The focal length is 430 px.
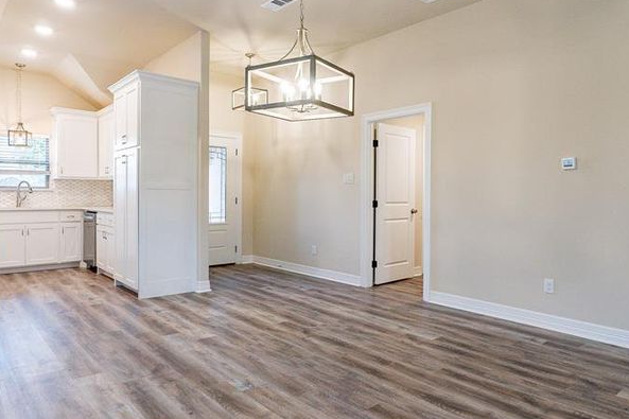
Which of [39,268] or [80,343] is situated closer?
[80,343]

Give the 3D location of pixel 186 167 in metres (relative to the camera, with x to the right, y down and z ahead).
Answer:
(-1.54, -0.51, 5.18)

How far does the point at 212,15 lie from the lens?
4689mm

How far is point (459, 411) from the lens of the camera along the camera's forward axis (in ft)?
8.00

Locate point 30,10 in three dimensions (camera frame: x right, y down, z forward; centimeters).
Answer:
(-316, -221, 474)

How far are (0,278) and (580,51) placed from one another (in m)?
7.40

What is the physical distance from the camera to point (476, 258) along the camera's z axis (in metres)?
4.48

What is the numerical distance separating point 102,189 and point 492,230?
6.55 metres

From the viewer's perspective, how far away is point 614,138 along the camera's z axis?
3559 millimetres

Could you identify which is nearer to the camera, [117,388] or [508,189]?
[117,388]

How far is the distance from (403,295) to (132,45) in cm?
477

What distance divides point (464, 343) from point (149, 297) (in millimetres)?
3338

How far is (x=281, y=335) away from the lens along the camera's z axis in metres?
3.68

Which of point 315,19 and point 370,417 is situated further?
point 315,19

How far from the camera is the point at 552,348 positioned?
3459mm

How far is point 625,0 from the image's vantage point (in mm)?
3475

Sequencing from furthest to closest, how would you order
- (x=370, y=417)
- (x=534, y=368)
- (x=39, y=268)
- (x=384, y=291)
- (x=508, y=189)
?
1. (x=39, y=268)
2. (x=384, y=291)
3. (x=508, y=189)
4. (x=534, y=368)
5. (x=370, y=417)

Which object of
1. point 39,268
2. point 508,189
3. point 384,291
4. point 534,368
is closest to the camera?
point 534,368

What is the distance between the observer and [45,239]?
21.6 ft

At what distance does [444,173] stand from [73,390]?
12.7 ft

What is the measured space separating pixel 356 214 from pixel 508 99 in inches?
90.4

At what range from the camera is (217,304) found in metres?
4.65

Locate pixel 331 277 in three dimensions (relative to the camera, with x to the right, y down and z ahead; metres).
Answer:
(0.23, 0.95, 6.08)
